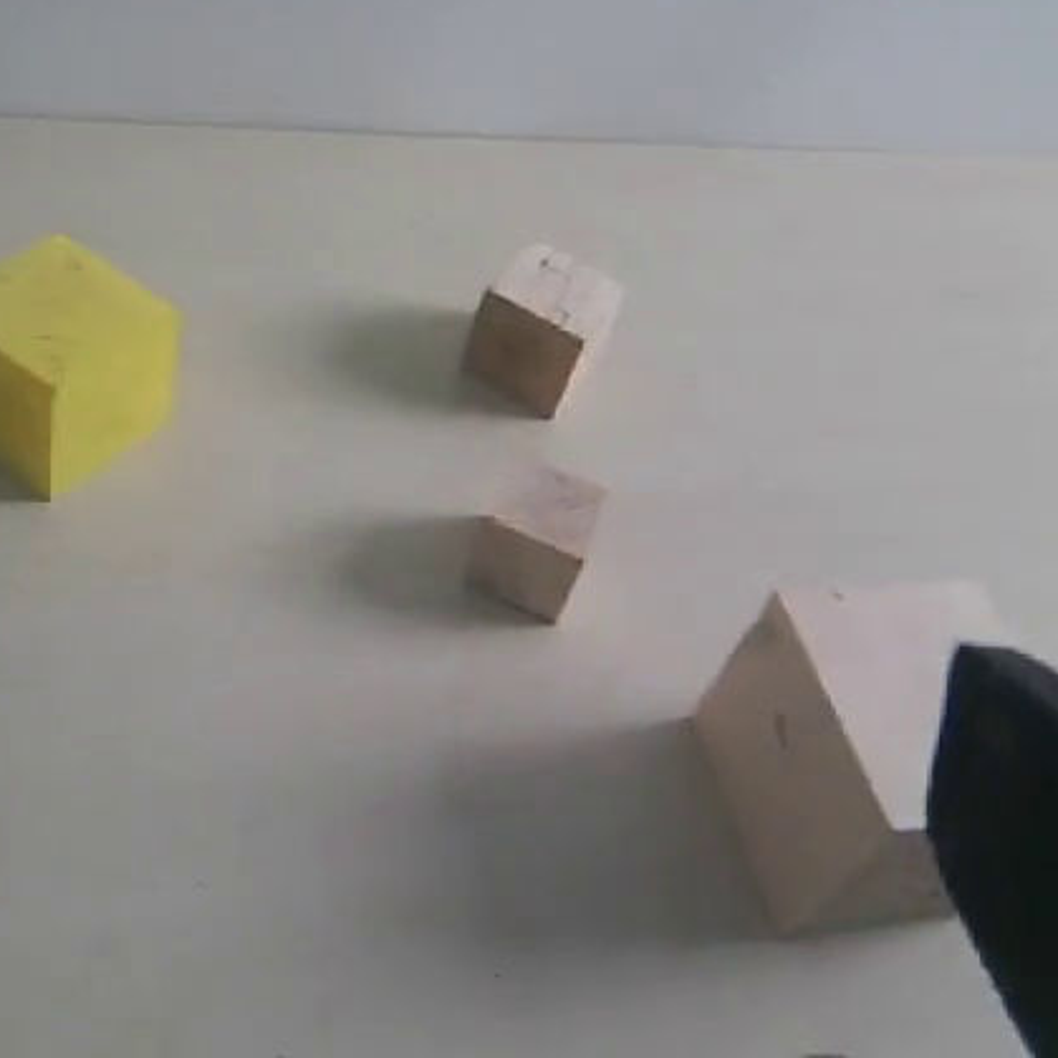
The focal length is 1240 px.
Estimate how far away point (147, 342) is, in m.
0.447
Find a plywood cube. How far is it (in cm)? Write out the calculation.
Location: (821, 710)
Edge pixels: (848, 592), (862, 925)
Size in the image = sqrt((862 - 848)**2 + (925 - 592)**2) = 333 px
Real size ~ 10.4 cm
Distance = focal length * real size / size in the image = 1240 * 10.4 / 333 = 38.7 cm
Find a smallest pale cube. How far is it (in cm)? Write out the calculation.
Location: (531, 546)
Edge pixels: (505, 601), (561, 474)
Size in the image = sqrt((561 - 505)**2 + (601 - 474)**2) = 139 px
Real size ~ 5.2 cm
Distance = focal length * real size / size in the image = 1240 * 5.2 / 139 = 46.4 cm
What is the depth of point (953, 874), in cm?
11.7
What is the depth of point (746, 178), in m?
0.730
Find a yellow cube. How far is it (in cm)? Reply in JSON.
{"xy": [54, 349], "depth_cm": 42.4}
